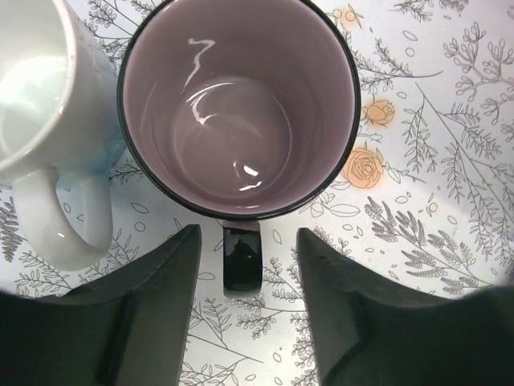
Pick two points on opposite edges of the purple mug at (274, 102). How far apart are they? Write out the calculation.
True size ≈ 8.5 cm
Edge pixels: (155, 184), (350, 50)
Size in pixels = sqrt((350 - 155)^2 + (184 - 50)^2) = 237 px
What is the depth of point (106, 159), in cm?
17.0
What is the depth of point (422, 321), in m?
0.045
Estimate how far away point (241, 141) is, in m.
0.170
